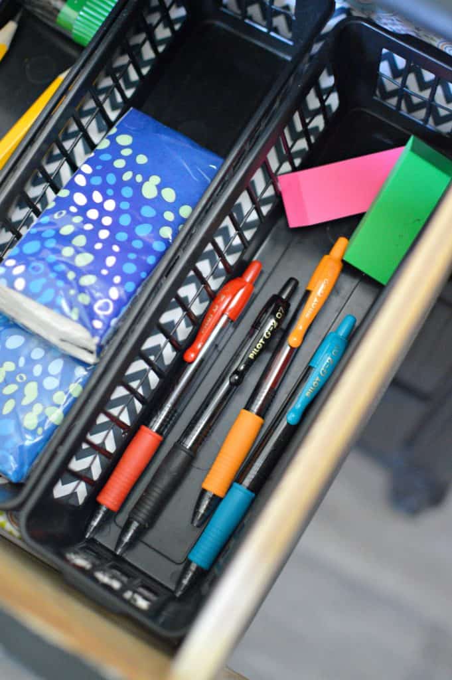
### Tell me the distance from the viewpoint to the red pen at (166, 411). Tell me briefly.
Along the camera's viewing axis, the red pen at (166, 411) is 471 mm out.

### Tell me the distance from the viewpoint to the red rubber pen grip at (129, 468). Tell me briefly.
Along the camera's viewing axis, the red rubber pen grip at (129, 468) is 464 mm out.

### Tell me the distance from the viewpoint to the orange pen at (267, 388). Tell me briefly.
Along the camera's viewing axis, the orange pen at (267, 388) is 469 mm out.

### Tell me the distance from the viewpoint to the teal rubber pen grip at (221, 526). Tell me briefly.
Along the camera's viewing axis, the teal rubber pen grip at (221, 526) is 448 mm out.

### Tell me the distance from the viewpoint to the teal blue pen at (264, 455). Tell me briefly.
Along the camera's viewing axis, the teal blue pen at (264, 455) is 459 mm out.

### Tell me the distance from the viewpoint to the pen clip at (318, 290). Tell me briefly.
Along the camera's viewing axis, the pen clip at (318, 290) is 476 mm out.

